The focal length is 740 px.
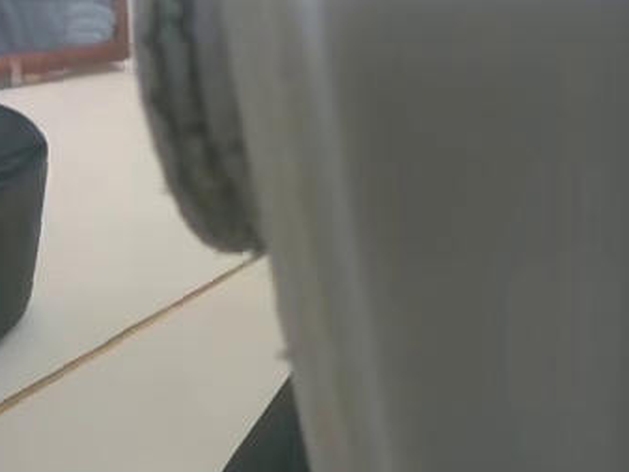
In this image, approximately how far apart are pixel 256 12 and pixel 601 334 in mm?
40

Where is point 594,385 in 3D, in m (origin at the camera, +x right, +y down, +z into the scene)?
(0.025, 0.013, 0.063)

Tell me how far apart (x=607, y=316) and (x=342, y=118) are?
0.029 meters

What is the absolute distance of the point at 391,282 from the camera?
6.4cm

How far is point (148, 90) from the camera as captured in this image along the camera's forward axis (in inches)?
2.77

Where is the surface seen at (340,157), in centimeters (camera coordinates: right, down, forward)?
(0.2, -0.7, 6.3)

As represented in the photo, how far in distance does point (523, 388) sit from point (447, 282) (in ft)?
0.040

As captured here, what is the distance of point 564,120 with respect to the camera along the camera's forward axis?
0.059 metres

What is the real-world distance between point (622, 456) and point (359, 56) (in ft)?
0.140

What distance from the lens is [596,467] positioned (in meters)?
0.065

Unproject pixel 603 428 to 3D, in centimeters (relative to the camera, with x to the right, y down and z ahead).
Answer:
(2.6, 1.8, 6.4)

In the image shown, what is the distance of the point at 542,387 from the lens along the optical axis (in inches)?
2.53

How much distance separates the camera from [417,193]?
0.206 ft

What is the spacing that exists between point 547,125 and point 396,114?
13 millimetres

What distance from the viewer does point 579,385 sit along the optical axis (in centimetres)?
6.4

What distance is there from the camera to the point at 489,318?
6.4cm

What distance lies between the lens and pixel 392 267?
0.210 feet
